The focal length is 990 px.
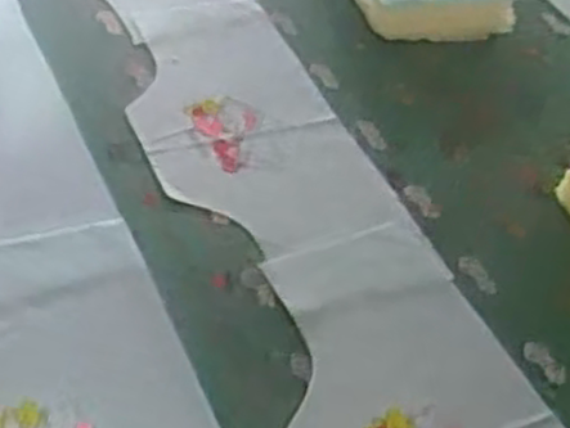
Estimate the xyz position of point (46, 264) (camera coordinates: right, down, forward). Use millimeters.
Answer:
(-157, 33, 647)

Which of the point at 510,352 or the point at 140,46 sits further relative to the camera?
the point at 140,46

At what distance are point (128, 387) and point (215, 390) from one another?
0.053m

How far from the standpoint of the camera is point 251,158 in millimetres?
757

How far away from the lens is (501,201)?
77.2 cm

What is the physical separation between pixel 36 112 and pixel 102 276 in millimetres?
171

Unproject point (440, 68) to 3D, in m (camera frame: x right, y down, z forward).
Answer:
(0.137, -0.130, 0.891)

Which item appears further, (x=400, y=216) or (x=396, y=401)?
(x=400, y=216)

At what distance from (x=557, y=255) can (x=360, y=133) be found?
0.176 m

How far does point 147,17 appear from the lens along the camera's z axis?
0.863 meters

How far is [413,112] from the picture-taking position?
2.725ft

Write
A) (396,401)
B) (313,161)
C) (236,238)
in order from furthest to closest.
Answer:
1. (313,161)
2. (236,238)
3. (396,401)

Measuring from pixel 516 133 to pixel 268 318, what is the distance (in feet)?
0.980

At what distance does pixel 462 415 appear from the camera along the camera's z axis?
62.8 centimetres

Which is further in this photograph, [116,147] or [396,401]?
[116,147]

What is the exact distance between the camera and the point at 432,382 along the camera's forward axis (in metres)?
0.641

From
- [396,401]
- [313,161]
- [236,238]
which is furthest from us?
[313,161]

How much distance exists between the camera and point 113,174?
72.0 cm

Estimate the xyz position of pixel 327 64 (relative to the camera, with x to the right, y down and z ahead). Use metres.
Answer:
(0.037, -0.130, 0.862)

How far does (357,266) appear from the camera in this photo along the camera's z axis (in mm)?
698

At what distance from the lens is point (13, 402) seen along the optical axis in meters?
0.569

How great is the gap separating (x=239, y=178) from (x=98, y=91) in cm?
14.0

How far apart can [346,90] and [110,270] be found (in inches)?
11.18
